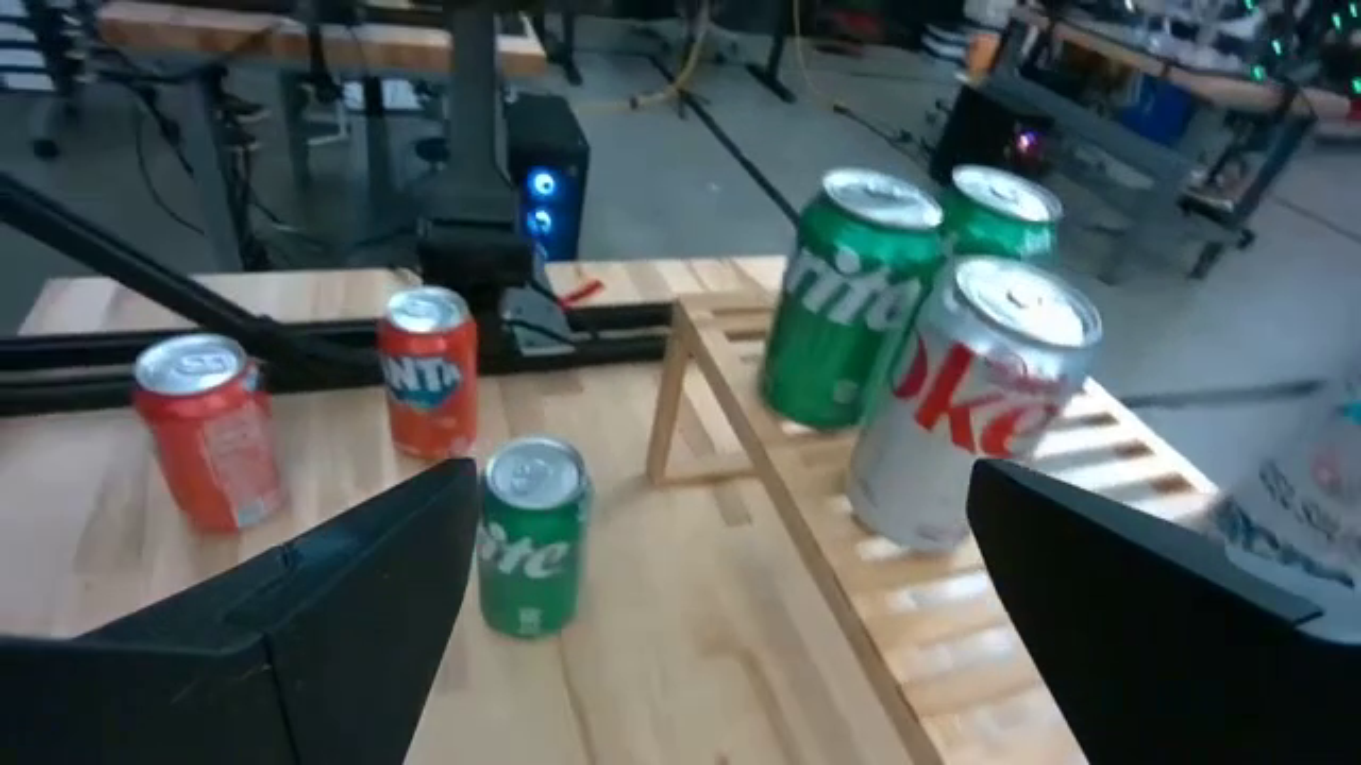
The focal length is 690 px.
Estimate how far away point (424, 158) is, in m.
2.360
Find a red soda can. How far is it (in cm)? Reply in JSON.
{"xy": [200, 402], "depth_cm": 38.7}
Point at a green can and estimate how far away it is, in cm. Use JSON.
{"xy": [536, 485], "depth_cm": 36.9}
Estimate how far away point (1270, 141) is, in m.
2.993
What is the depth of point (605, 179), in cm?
296.4
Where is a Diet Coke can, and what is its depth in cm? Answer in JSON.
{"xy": [989, 362], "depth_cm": 24.3}
